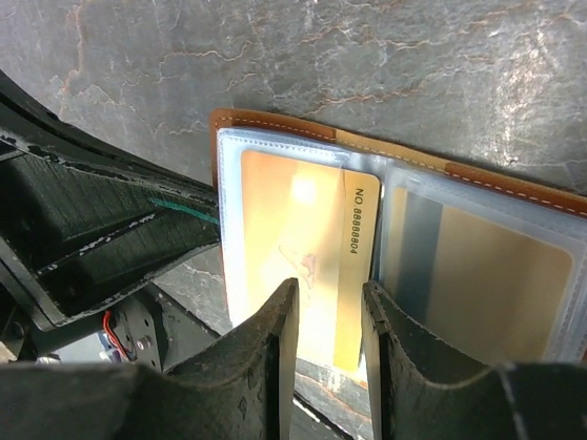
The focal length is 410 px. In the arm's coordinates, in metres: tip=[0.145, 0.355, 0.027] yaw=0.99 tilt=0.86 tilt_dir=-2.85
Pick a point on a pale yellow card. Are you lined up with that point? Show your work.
Pale yellow card: pixel (352, 260)
Going straight down, the gripper lands at: (341, 282)
Offset right in the image ≈ 0.004 m
Offset up in the image ≈ 0.010 m
Image right, in the arm's axes = (cos(yaw), sin(yaw)) = (cos(0.99), sin(0.99)) = (0.549, 0.836)
Image up, in the arm's axes = (-sin(yaw), cos(yaw)) = (-0.836, 0.549)
Move = offset right × image right + offset up × image up = 0.004 × (0.549, 0.836) + 0.010 × (-0.836, 0.549) = (-0.006, 0.009) m
New position = tip + move = (0.145, 0.355) + (-0.006, 0.009) = (0.139, 0.364) m
Length of the move = √((-0.006)² + 0.009²) = 0.011 m
Lined up (within 0.02 m)? 0.011 < 0.02, so yes
